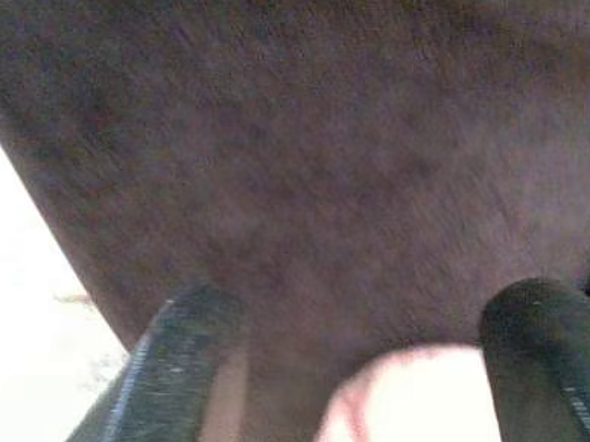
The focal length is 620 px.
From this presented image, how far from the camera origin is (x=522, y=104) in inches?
6.25

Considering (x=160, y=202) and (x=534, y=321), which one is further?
(x=160, y=202)

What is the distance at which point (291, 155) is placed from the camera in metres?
0.177

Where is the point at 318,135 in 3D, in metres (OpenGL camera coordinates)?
(0.007, 0.023, -0.170)

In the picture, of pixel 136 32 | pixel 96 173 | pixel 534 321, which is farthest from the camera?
pixel 96 173

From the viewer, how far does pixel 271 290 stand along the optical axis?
226 millimetres

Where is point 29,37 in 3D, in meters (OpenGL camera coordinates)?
(-0.067, 0.046, -0.161)

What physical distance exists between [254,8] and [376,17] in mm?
28

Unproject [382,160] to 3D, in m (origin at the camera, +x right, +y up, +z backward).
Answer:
(0.025, 0.017, -0.174)

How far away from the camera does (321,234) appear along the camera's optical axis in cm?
20.0

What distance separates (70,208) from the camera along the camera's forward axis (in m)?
0.214

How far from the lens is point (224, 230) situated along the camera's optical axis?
0.669 ft

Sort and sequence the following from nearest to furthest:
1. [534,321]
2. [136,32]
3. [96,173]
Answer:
[534,321]
[136,32]
[96,173]

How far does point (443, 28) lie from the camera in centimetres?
14.2

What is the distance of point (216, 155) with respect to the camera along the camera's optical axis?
0.590 ft

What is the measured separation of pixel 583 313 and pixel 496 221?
113mm

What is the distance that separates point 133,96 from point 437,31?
0.266 feet

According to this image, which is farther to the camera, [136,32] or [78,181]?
[78,181]

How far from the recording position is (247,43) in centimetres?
15.2

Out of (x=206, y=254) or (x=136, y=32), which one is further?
(x=206, y=254)

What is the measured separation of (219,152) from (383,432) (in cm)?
13.0

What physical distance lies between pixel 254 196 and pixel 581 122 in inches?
3.77

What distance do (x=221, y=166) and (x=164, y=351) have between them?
0.373 feet
